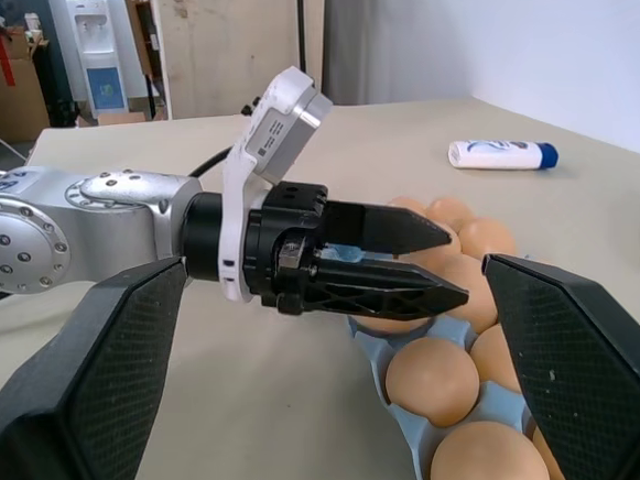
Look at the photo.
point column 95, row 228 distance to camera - 20.0 centimetres
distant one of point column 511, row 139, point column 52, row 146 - Point column 511, row 139
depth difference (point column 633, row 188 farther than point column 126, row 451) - 43.2 centimetres
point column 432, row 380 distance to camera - 19.9 centimetres
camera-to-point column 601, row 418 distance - 6.5 centimetres
